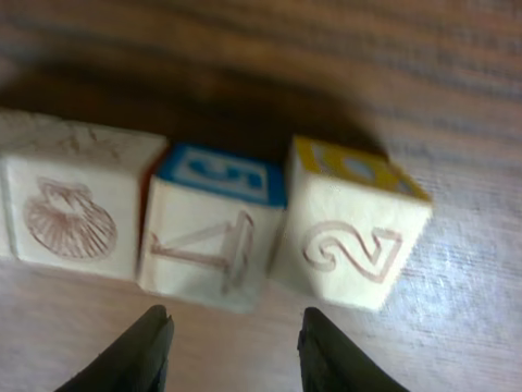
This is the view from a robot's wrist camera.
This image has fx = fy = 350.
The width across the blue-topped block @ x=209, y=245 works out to 1.1 inches.
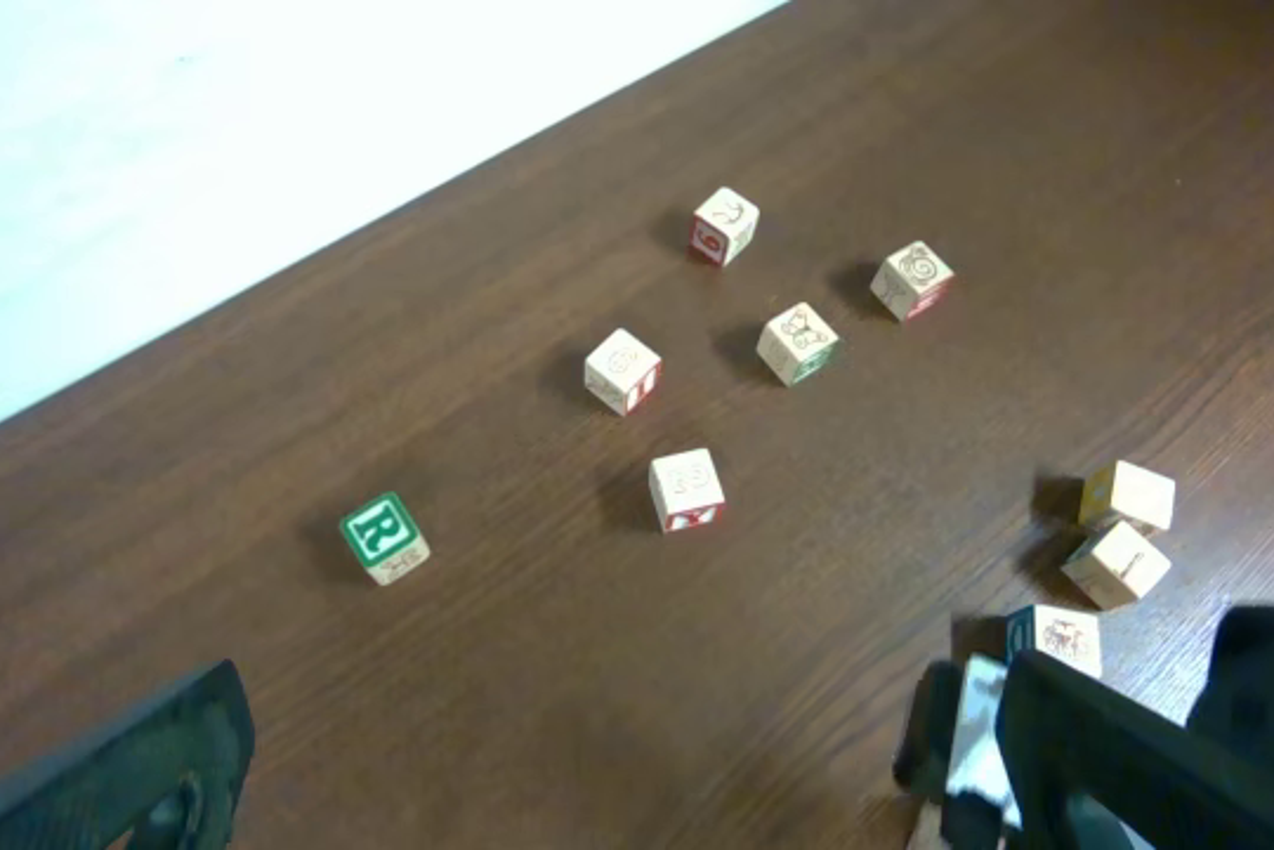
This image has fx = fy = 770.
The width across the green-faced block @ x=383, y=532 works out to 1.2 inches.
